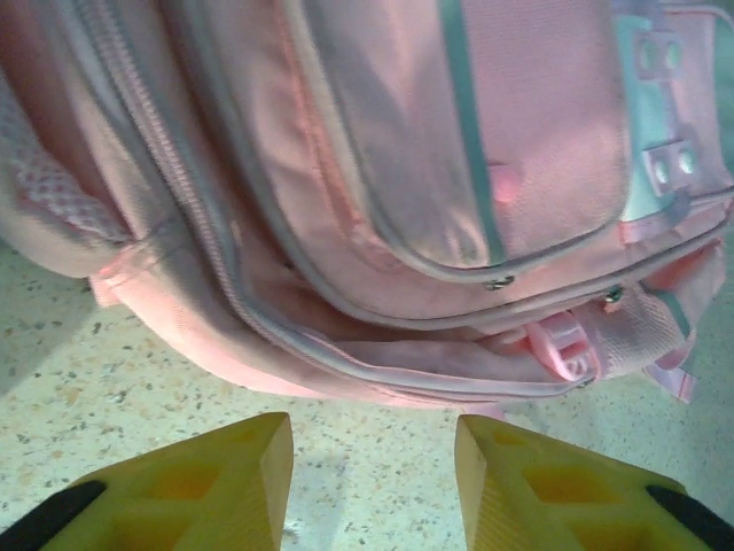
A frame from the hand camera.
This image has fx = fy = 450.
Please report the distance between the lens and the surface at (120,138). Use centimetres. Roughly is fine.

Seen from the camera, the surface at (120,138) lies at a depth of 11 cm.

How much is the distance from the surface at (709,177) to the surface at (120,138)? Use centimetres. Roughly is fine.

The surface at (709,177) and the surface at (120,138) are 31 cm apart.

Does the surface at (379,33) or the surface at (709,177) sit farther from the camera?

Checking the surface at (379,33) against the surface at (709,177), the farther from the camera turns out to be the surface at (709,177).

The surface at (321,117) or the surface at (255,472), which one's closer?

In the comparison between the surface at (255,472) and the surface at (321,117), the closer to the camera is the surface at (255,472).

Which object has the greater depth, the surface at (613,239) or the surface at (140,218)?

Checking the surface at (613,239) against the surface at (140,218), the farther from the camera turns out to be the surface at (613,239).

